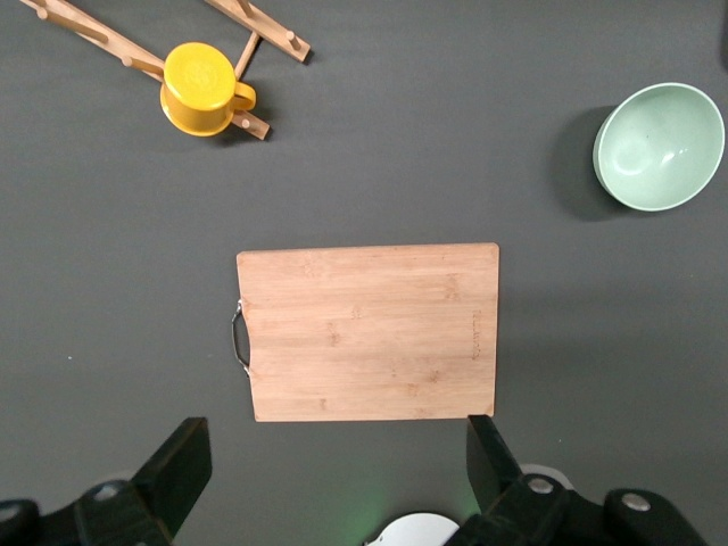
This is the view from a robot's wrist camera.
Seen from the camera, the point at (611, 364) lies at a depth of 59.3 centimeters.
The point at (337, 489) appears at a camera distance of 64.8 centimeters.
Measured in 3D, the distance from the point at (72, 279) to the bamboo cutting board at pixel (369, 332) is 40.4 centimeters.
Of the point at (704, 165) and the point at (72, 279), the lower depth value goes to the point at (704, 165).
